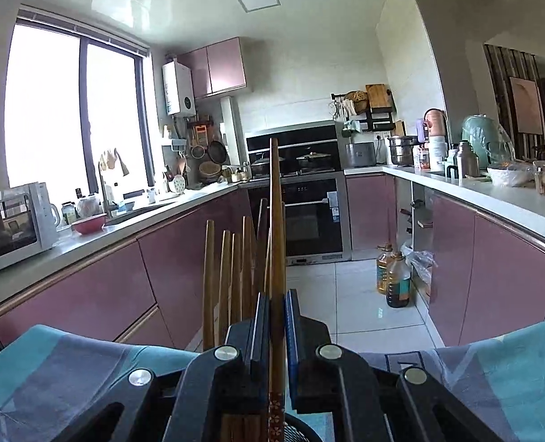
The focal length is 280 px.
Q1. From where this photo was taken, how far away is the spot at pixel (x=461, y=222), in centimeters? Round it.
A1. Approx. 80 centimeters

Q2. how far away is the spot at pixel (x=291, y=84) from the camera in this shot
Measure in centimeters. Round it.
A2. Approx. 258 centimeters

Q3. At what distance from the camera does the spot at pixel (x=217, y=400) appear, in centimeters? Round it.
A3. Approx. 6 centimeters

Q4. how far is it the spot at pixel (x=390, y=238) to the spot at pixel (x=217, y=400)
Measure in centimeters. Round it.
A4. Approx. 233 centimeters

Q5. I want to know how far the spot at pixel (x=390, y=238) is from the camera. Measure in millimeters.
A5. Approx. 2155 millimeters

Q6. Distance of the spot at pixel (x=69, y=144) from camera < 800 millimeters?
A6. No

